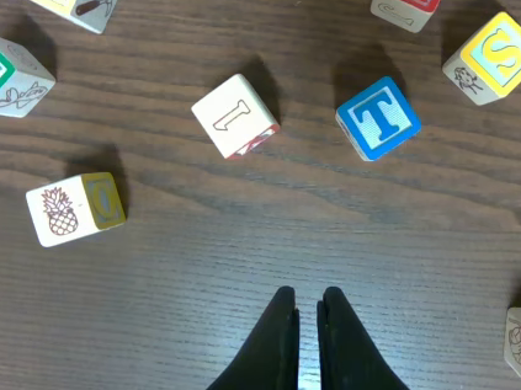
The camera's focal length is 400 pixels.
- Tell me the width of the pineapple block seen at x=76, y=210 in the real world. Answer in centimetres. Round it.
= 3
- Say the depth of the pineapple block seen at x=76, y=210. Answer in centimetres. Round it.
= 20
